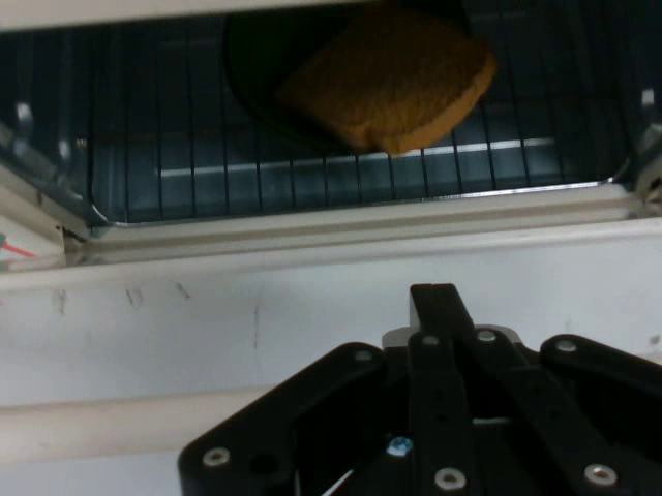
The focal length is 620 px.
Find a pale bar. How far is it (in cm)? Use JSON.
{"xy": [114, 426], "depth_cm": 45.9}
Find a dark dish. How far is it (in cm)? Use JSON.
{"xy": [259, 62], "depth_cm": 42.9}
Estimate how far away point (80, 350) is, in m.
0.481
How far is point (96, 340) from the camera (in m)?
0.483
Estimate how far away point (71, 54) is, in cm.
44.0
